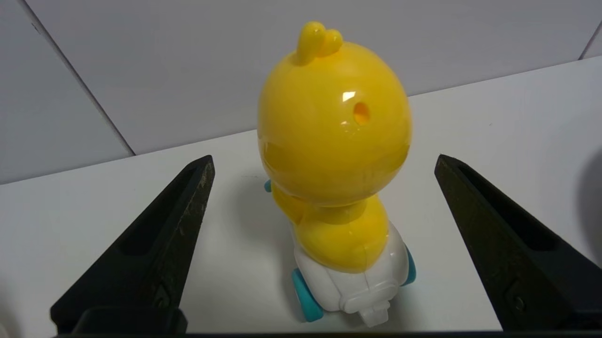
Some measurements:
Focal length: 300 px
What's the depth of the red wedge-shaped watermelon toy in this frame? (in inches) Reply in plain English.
No red wedge-shaped watermelon toy in view, so I can't say.

From the yellow duck toy located at (x=334, y=141), how far is the point at (x=283, y=23)? (in inches) Reply in plain English.
Looks like 6.2 inches.

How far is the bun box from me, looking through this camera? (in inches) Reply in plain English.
I can't spot any bun box.

